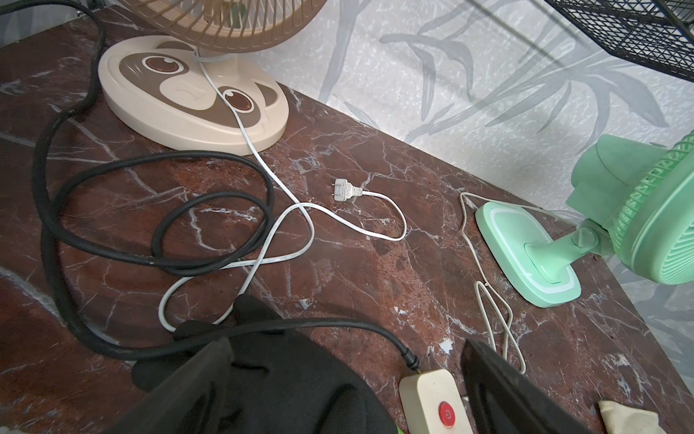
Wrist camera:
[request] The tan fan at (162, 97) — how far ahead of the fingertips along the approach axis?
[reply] approx. 241 millimetres
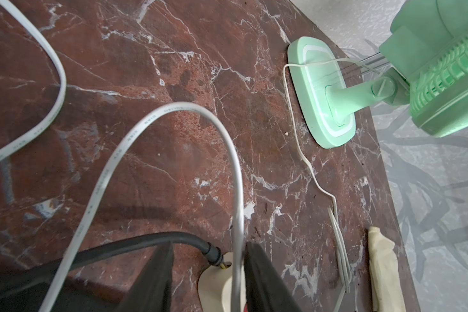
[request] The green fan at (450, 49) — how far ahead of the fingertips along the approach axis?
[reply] approx. 208 millimetres
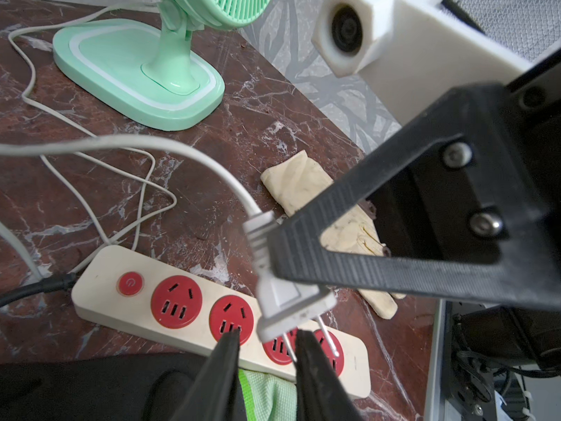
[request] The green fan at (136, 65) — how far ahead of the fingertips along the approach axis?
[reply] approx. 308 millimetres
